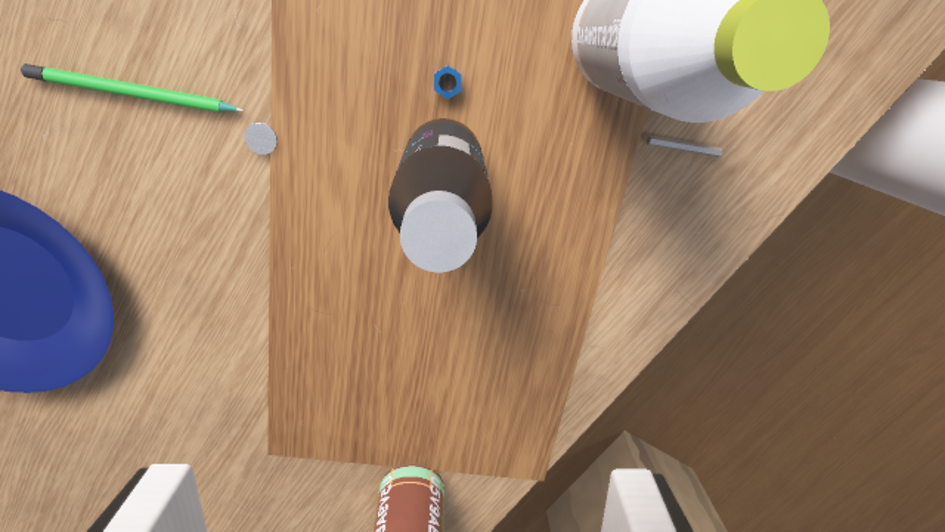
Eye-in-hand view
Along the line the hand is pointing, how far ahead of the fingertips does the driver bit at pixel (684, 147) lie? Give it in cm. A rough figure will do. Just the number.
26
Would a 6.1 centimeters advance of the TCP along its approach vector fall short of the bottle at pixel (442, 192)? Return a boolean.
true
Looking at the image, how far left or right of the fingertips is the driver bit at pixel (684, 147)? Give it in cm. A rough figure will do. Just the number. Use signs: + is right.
15
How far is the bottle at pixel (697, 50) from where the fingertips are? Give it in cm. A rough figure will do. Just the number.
17
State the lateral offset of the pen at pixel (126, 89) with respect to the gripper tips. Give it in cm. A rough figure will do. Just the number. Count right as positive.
-18
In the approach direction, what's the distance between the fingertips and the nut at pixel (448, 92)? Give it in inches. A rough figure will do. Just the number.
10
